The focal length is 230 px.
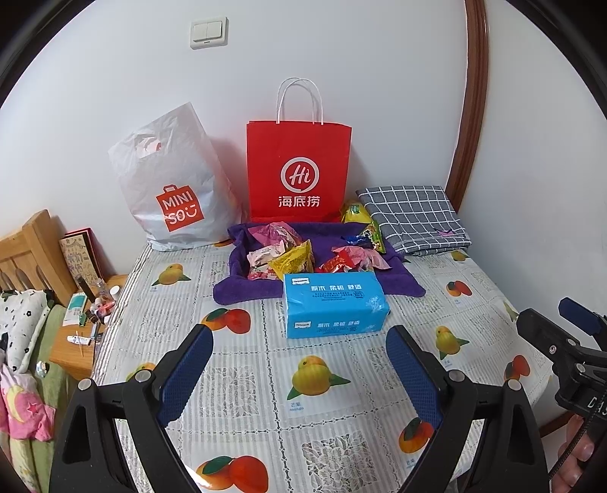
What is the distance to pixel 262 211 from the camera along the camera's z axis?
53.5cm

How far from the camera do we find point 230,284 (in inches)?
14.95

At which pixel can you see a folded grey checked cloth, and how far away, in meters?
(412, 212), 0.617 meters

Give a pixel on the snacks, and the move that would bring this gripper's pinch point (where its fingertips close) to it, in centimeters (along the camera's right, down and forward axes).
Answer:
(304,254), offset (0.9, -5.1, 28.7)

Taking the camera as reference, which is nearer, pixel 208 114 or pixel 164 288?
pixel 164 288

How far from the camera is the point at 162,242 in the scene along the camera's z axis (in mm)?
491

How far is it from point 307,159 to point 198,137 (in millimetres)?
233

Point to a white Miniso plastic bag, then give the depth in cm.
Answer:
[171, 182], 39.7 cm

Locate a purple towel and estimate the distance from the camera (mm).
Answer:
(243, 292), 387 mm

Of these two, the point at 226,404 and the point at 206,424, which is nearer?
the point at 206,424

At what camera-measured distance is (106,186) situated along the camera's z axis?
481mm

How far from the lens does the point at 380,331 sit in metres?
0.36

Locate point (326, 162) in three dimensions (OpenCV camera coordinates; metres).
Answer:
(0.059, -0.223, 0.479)

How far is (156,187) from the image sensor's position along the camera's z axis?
0.40m

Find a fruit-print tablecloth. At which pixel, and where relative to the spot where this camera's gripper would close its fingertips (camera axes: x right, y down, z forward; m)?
(235, 387), offset (-0.084, 0.129, 0.140)

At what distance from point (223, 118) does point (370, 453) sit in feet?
2.27

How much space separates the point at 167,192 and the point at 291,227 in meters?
0.30

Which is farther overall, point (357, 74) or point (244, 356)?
point (357, 74)

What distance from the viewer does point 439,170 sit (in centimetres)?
66.0

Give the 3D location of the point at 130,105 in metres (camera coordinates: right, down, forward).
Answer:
(-0.429, -0.402, 0.370)

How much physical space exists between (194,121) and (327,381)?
50.4cm

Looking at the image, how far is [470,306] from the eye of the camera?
1.309 feet
